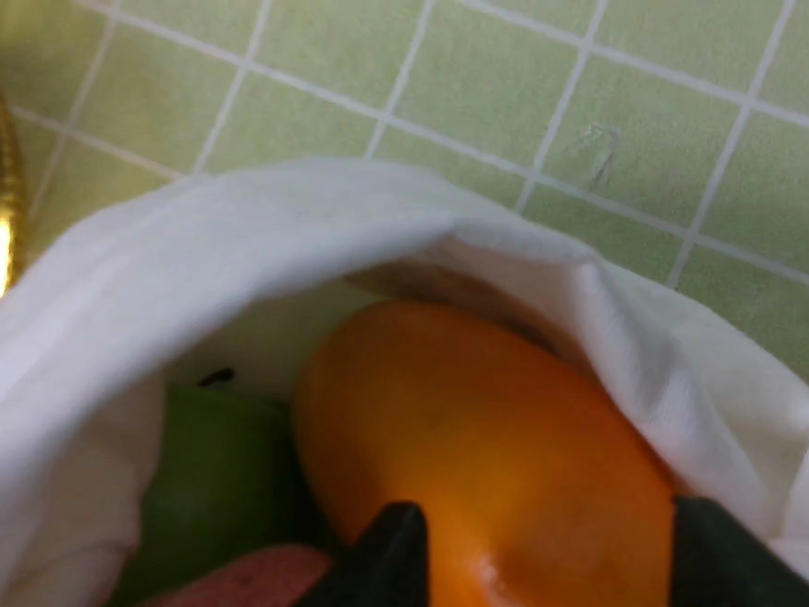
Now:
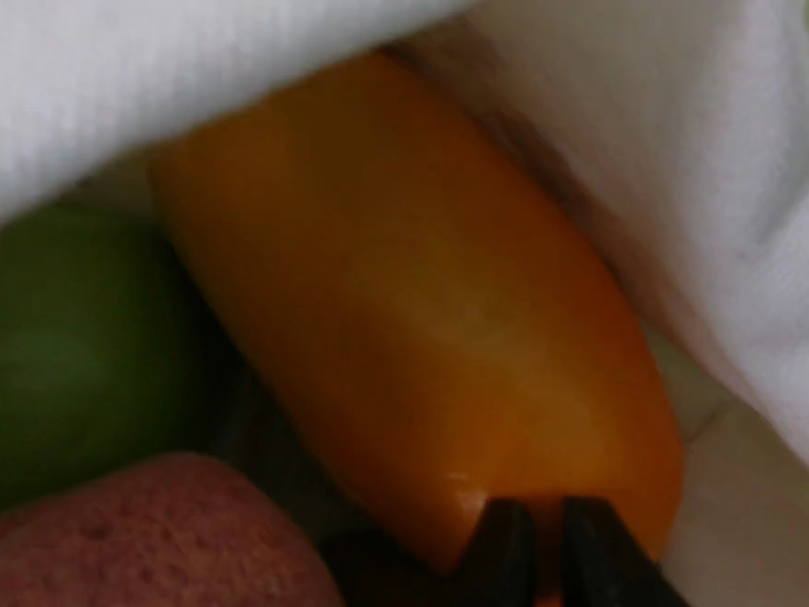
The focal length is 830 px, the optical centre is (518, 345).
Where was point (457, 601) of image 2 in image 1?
on the gripper
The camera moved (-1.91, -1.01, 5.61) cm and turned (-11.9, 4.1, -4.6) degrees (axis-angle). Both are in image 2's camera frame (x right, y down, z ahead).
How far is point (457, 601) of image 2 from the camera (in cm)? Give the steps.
In image 1: it moves with the camera, so can't triangulate
Depth by eye ≈ 8.7 cm
